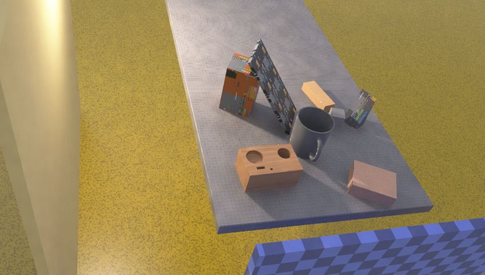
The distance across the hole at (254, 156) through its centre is 4.1 cm.
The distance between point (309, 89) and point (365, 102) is 16.5 cm.
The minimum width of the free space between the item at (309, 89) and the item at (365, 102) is 4.0 cm.
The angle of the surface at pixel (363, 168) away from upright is 90 degrees.
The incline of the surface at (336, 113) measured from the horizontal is 1 degree.
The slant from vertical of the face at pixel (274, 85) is 39 degrees.
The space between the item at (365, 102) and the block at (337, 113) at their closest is 0.6 cm.
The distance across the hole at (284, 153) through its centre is 3.3 cm.
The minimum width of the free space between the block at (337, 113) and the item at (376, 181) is 14.6 cm.
